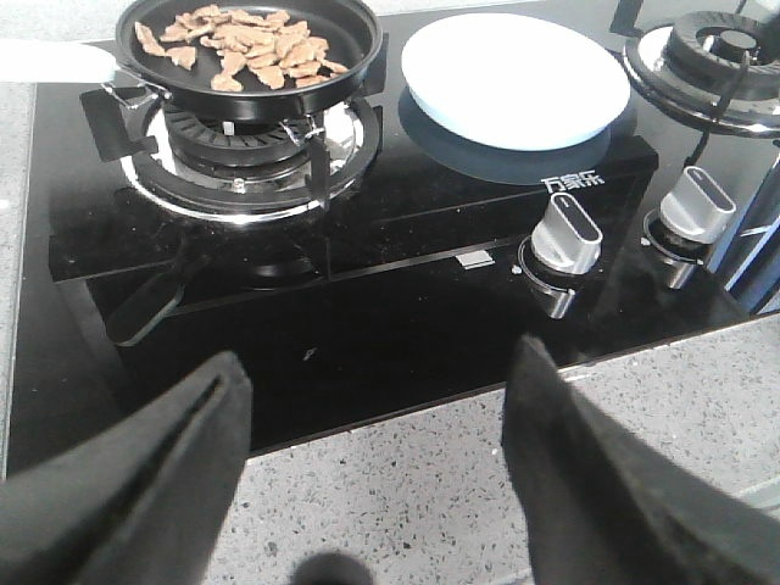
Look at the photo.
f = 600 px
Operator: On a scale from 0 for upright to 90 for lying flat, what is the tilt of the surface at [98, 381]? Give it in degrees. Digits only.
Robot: 89
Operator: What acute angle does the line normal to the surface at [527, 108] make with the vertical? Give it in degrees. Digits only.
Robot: 3
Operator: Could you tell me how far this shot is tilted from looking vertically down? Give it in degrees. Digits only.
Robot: 38
